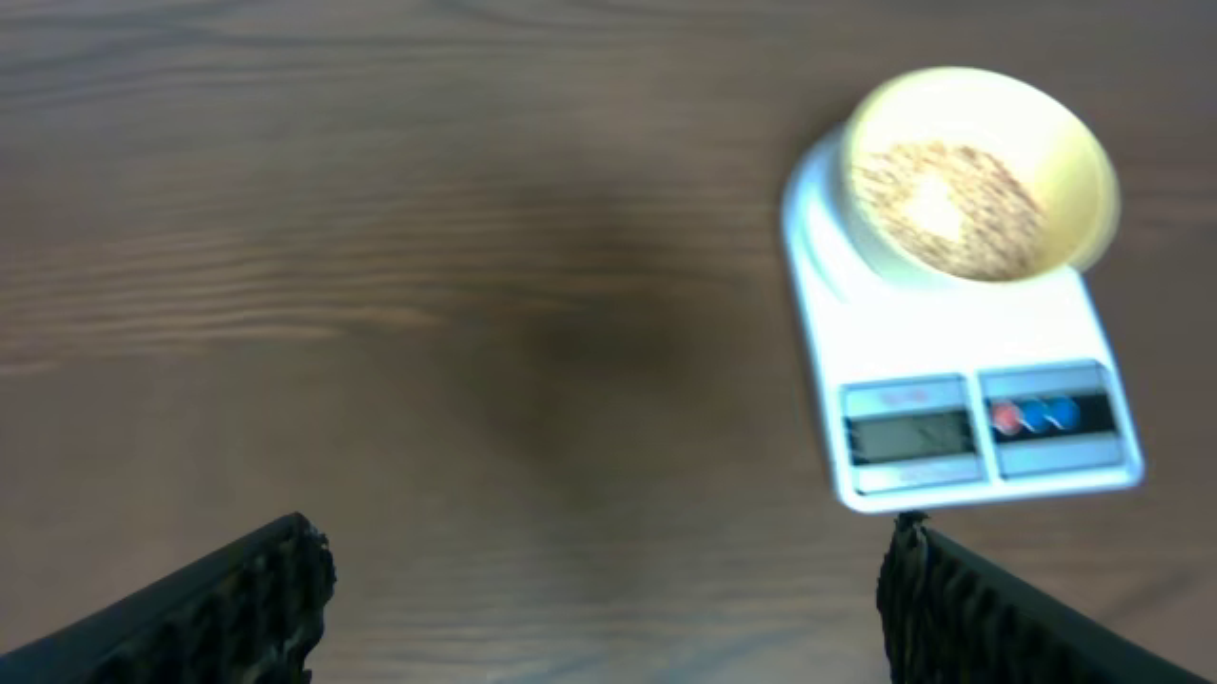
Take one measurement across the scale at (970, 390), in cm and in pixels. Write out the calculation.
True size ~ 15.3 cm
Edge pixels: (809, 344), (1085, 288)
Apparent size = sqrt((1085 - 809)**2 + (344 - 288)**2) = 282 px
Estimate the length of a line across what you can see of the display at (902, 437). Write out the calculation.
True size ~ 6.0 cm
Edge pixels: (853, 442), (970, 431)
Apparent size = sqrt((970 - 853)**2 + (442 - 431)**2) = 118 px
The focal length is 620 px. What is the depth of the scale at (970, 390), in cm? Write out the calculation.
Distance from the camera = focal length * true size / apparent size = 620 * 15.3 / 282 = 33.6 cm
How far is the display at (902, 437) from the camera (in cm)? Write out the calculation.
Distance from the camera = focal length * true size / apparent size = 620 * 6.0 / 118 = 31.5 cm
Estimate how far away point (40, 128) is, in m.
0.41
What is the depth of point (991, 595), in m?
0.08
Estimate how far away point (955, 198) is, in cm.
31.9
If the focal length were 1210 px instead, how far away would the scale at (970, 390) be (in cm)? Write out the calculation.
Distance from the camera = focal length * true size / apparent size = 1210 * 15.3 / 282 = 65.6 cm
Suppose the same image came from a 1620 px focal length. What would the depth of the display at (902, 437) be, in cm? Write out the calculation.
Distance from the camera = focal length * true size / apparent size = 1620 * 6.0 / 118 = 82.4 cm
